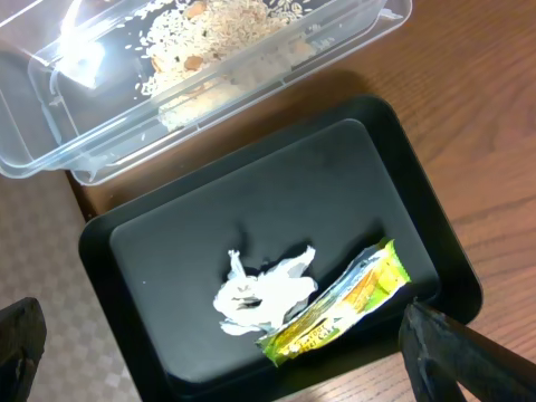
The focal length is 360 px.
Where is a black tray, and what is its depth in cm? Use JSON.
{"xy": [324, 188], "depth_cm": 30.8}
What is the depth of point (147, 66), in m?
0.329
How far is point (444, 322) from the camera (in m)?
0.079
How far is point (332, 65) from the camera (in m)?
0.310
